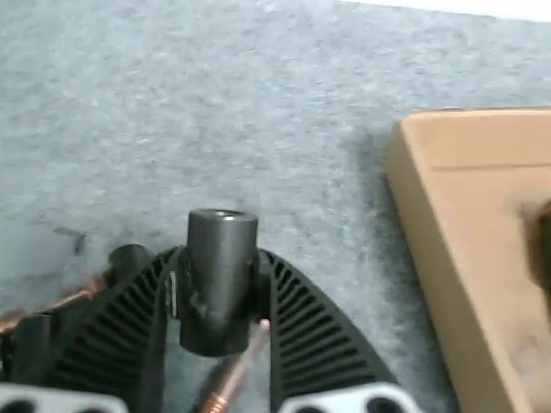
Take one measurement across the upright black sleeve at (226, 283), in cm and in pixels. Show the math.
Real span ~ 2.2 cm
Edge pixels: (176, 283), (259, 283)
Span in the image = 259 - 176 = 83 px
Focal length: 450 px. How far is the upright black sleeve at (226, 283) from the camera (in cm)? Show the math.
Distance from the camera = focal length * real span / span in the image = 450 * 2.2 / 83 = 11.9 cm
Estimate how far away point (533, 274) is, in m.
0.213
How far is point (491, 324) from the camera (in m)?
0.157
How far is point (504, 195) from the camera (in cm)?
24.5
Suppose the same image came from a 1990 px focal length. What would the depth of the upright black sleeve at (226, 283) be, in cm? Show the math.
Distance from the camera = focal length * real span / span in the image = 1990 * 2.2 / 83 = 52.7 cm
